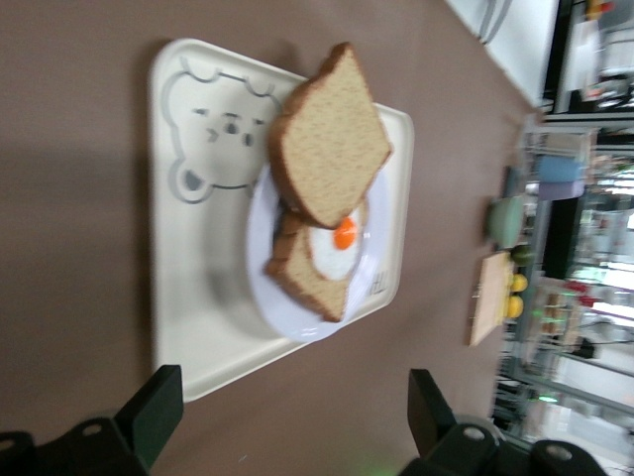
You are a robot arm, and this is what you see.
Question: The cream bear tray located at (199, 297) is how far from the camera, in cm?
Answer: It's about 31 centimeters away.

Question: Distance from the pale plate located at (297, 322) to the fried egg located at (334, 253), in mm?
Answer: It's about 74 millimeters.

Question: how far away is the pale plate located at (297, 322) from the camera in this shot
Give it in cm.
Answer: Looks like 36 centimeters.

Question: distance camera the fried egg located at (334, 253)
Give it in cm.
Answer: The depth is 37 centimeters.

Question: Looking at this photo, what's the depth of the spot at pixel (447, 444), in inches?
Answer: Maybe 4 inches.

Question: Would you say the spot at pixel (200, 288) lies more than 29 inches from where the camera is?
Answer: No

